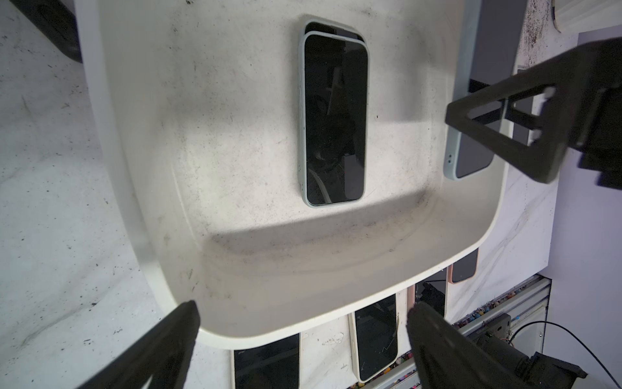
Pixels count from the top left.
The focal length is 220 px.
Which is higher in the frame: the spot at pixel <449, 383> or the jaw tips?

The jaw tips are higher in the frame.

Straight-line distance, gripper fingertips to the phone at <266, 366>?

From the end effector fingertips to the phone at <266, 366> it is 19.6 cm.

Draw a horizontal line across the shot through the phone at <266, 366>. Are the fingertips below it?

No.

